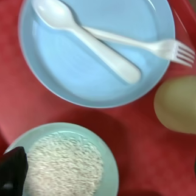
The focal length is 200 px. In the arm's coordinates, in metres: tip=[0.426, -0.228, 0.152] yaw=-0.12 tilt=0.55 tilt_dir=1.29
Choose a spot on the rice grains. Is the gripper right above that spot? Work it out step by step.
Rice grains: at (64, 162)
Going straight down, the gripper lands at: (99, 124)
Gap right in the picture ≈ -0.041 m
Gap up in the picture ≈ -0.042 m
Picture right, in the arm's axes = (cos(yaw), sin(yaw)) = (cos(-0.12), sin(-0.12)) = (0.993, -0.120)
Picture up, in the arm's axes = (-sin(yaw), cos(yaw)) = (0.120, 0.993)
Move = gap right × picture right + gap up × picture up = -0.041 × (0.993, -0.120) + (-0.042) × (0.120, 0.993) = (-0.046, -0.037) m
Goal = tip + move = (0.426, -0.228) + (-0.046, -0.037) = (0.380, -0.265) m
Length of the move = √((-0.046)² + (-0.037)²) = 0.059 m
Lined up (within 0.02 m)? 0.059 ≥ 0.02, so no
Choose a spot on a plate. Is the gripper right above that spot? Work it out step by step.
Plate: at (70, 68)
Going straight down, the gripper lands at: (99, 124)
Gap right in the picture ≈ -0.038 m
Gap up in the picture ≈ 0.069 m
Picture right, in the arm's axes = (cos(yaw), sin(yaw)) = (cos(-0.12), sin(-0.12)) = (0.993, -0.120)
Picture up, in the arm's axes = (-sin(yaw), cos(yaw)) = (0.120, 0.993)
Move = gap right × picture right + gap up × picture up = -0.038 × (0.993, -0.120) + 0.069 × (0.120, 0.993) = (-0.029, 0.073) m
Goal = tip + move = (0.426, -0.228) + (-0.029, 0.073) = (0.397, -0.155) m
Length of the move = √((-0.029)² + 0.073²) = 0.079 m
Lined up (within 0.02 m)? 0.079 ≥ 0.02, so no
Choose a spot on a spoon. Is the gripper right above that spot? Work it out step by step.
Spoon: at (88, 40)
Going straight down, the gripper lands at: (99, 124)
Gap right in the picture ≈ -0.015 m
Gap up in the picture ≈ 0.103 m
Picture right, in the arm's axes = (cos(yaw), sin(yaw)) = (cos(-0.12), sin(-0.12)) = (0.993, -0.120)
Picture up, in the arm's axes = (-sin(yaw), cos(yaw)) = (0.120, 0.993)
Move = gap right × picture right + gap up × picture up = -0.015 × (0.993, -0.120) + 0.103 × (0.120, 0.993) = (-0.003, 0.104) m
Goal = tip + move = (0.426, -0.228) + (-0.003, 0.104) = (0.423, -0.124) m
Length of the move = √((-0.003)² + 0.104²) = 0.104 m
Lined up (within 0.02 m)? 0.104 ≥ 0.02, so no
